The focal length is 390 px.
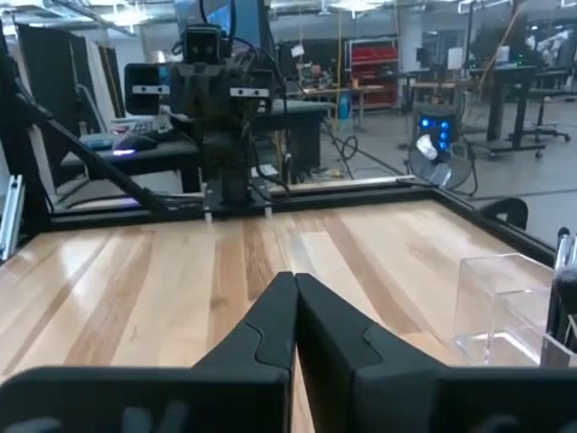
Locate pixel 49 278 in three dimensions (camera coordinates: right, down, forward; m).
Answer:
(-0.321, 0.083, 0.497)

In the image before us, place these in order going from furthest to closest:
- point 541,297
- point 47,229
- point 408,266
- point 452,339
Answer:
1. point 47,229
2. point 408,266
3. point 452,339
4. point 541,297

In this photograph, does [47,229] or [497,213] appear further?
[47,229]

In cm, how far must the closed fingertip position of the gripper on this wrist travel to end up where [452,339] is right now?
31.1

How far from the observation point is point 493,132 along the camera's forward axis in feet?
14.397

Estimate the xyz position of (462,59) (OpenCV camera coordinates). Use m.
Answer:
(1.874, -1.705, 4.397)

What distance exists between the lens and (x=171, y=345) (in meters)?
0.365

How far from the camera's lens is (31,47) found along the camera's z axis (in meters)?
3.223

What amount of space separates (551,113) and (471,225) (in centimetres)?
483.3

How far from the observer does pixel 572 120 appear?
4551 mm

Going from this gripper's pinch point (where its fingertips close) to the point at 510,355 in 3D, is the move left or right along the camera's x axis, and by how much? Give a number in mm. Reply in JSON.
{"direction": "right", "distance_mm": 175}

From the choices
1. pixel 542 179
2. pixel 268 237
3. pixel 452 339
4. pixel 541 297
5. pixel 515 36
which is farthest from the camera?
pixel 515 36

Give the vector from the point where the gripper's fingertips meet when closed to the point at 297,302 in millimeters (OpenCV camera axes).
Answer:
(1, 0, -24)

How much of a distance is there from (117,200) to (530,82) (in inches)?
185.90

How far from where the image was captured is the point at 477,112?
4.351 meters

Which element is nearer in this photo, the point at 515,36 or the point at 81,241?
the point at 81,241

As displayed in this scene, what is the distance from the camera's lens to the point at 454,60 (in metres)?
4.397

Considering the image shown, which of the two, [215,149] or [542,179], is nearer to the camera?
[215,149]

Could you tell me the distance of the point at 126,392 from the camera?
35 mm

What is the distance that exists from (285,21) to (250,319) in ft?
15.020

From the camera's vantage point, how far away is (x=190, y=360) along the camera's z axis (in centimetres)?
34.5

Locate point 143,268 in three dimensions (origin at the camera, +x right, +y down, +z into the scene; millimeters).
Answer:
(-198, 71, 517)

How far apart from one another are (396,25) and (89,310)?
4.671 metres

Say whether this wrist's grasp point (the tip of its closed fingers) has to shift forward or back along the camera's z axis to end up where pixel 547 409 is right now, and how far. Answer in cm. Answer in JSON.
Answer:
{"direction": "back", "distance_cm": 7.1}

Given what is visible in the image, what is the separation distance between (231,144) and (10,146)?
36.2 centimetres

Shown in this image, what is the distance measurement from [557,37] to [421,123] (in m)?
1.941

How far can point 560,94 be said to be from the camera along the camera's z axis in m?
4.457
